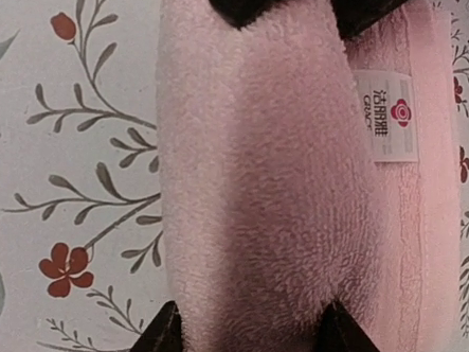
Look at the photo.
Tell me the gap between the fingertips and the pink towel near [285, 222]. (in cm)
approx. 3.5 cm
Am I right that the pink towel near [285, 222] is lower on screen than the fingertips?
no
